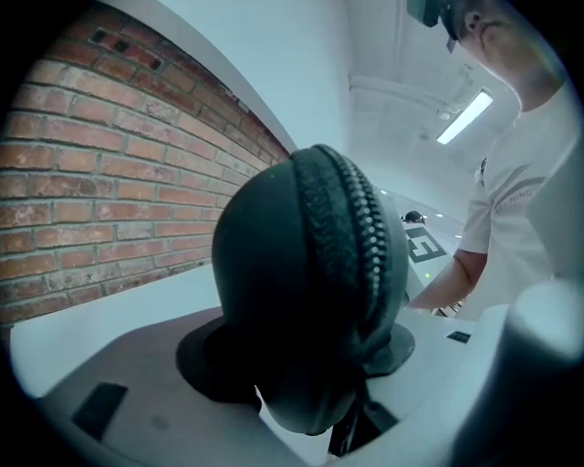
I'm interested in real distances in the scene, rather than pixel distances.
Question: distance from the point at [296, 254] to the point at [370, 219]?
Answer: 4.2 cm

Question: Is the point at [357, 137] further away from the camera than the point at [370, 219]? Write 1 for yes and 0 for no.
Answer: 1

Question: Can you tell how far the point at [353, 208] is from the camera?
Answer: 6.6 cm

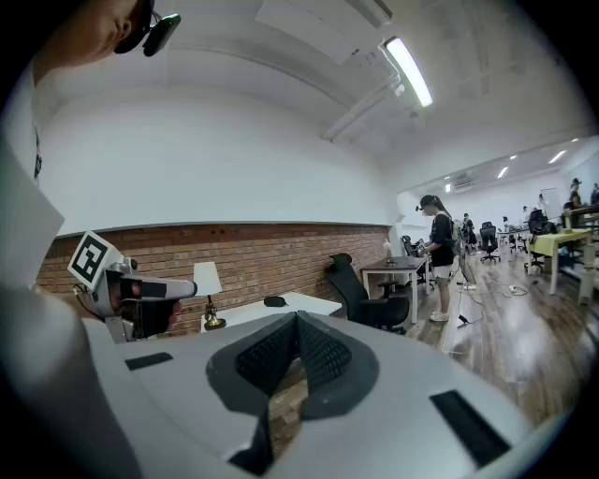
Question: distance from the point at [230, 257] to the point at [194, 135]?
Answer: 116.1 cm

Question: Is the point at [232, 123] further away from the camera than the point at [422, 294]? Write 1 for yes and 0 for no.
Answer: 0

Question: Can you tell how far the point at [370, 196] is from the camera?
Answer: 236.7 cm

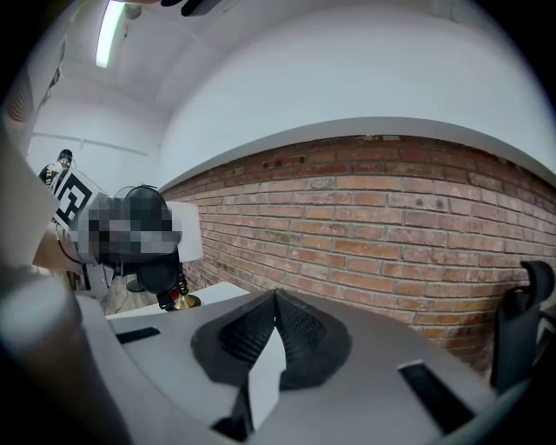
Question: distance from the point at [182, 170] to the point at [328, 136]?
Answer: 107.8 cm

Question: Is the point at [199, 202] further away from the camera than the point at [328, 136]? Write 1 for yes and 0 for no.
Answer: 1

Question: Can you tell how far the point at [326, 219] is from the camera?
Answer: 48.1 cm

